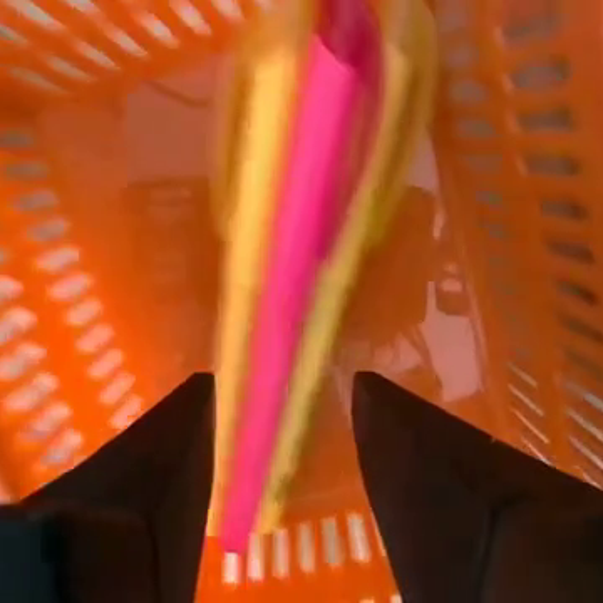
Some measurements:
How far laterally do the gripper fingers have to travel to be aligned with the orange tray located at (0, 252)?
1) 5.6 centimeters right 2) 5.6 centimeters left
2
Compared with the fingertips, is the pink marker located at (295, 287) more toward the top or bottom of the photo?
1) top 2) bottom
1
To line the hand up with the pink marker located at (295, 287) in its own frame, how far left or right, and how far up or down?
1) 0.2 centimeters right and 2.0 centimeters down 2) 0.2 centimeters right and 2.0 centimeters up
2
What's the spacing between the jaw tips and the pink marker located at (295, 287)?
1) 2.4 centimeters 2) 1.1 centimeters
1
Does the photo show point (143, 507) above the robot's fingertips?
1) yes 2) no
2
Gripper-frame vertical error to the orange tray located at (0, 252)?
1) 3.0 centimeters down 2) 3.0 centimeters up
2
